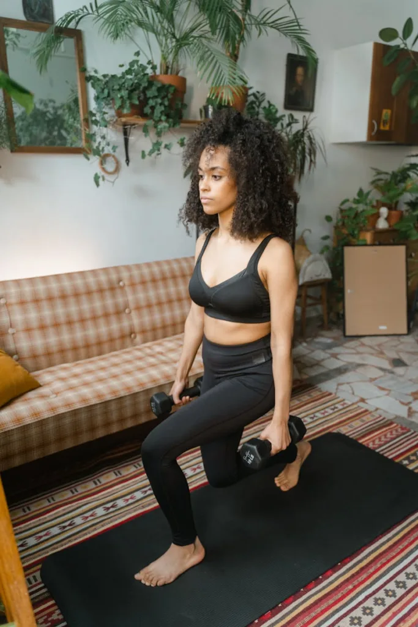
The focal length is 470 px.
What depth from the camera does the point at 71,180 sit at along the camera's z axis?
2982 mm

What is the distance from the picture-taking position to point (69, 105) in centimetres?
285

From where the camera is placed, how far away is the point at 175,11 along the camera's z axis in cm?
305

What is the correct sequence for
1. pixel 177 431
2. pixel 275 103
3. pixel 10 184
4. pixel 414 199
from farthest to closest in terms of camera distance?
pixel 414 199, pixel 275 103, pixel 10 184, pixel 177 431

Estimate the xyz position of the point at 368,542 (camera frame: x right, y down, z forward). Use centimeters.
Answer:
(62, 89, 184)

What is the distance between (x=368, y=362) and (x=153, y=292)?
185 cm

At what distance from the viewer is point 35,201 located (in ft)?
9.41

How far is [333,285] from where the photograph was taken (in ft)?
15.2

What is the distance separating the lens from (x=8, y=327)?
2.54 metres

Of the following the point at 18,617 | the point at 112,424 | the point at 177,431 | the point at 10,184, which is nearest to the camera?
the point at 18,617

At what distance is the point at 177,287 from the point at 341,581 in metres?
1.98

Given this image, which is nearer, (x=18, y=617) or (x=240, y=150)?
(x=18, y=617)

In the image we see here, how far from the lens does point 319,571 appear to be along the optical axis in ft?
5.57

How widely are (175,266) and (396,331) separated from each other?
7.58 feet

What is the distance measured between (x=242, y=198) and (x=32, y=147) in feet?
5.64

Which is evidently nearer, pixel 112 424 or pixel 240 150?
pixel 240 150

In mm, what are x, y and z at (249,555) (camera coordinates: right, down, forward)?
(151, 905, 1775)

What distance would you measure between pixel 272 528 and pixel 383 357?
2318 millimetres

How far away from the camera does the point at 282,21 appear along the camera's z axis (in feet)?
12.3

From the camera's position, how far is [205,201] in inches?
63.9

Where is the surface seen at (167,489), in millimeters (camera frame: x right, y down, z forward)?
(-135, 569, 1531)

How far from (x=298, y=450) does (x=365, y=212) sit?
2.90m

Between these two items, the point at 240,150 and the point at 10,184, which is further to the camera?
the point at 10,184
